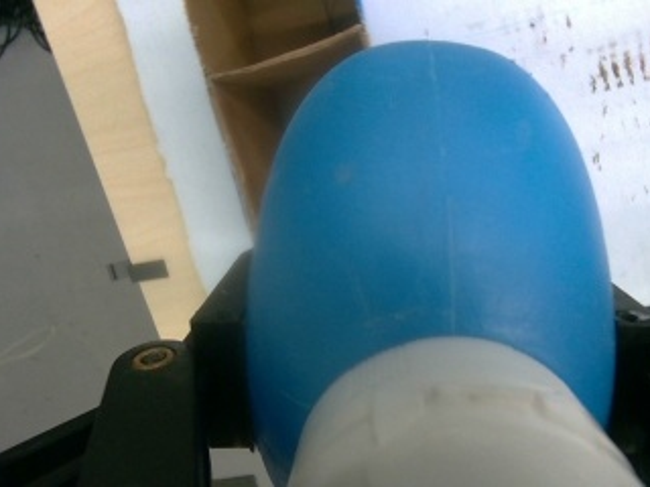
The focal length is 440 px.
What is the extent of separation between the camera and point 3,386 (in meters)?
1.380

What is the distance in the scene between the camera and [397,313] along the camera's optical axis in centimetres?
6.5

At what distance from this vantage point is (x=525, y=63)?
1.274ft

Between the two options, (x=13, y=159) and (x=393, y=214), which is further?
(x=13, y=159)

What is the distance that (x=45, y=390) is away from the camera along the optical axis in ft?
4.485

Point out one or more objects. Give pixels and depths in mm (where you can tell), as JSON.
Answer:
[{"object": "box", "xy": [265, 76]}, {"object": "bottle", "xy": [431, 203], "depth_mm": 67}]

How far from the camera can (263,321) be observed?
7.5cm

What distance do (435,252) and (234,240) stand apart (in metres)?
0.423

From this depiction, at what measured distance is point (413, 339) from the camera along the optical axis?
0.064 m

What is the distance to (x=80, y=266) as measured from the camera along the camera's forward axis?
1245 millimetres

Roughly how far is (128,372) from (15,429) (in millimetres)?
1720

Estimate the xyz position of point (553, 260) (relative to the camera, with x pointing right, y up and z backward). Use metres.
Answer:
(0.036, -0.003, -0.067)

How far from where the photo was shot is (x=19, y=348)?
1339mm

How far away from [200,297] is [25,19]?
102.1 centimetres

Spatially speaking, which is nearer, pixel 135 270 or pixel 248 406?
pixel 248 406

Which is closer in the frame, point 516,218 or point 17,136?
point 516,218

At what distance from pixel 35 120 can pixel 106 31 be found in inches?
34.81

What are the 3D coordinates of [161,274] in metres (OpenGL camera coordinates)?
(-0.182, -0.035, -0.510)
